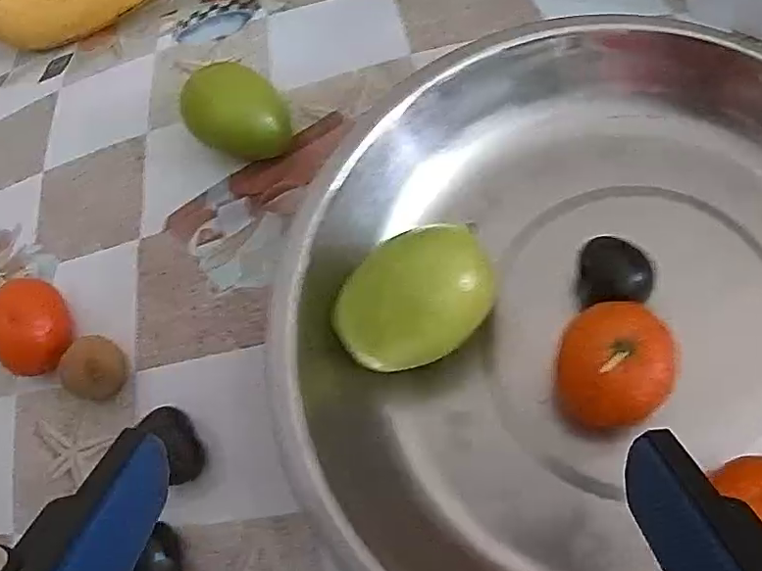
As the camera sees it, on which side, right or left, is the green fruit located at [414, 301] free to be touched without a sideways swipe also catching the orange located at [616, 367]? Left
If a scanner moves across this frame right to left, which of the small brown fruit located at [92, 367] or the green fruit located at [414, 301] gets scanned earlier? The green fruit
If an object at the centre and the orange located at [616, 367] were listed from right to left, would the orange located at [616, 367] be listed after or before the centre object? Before
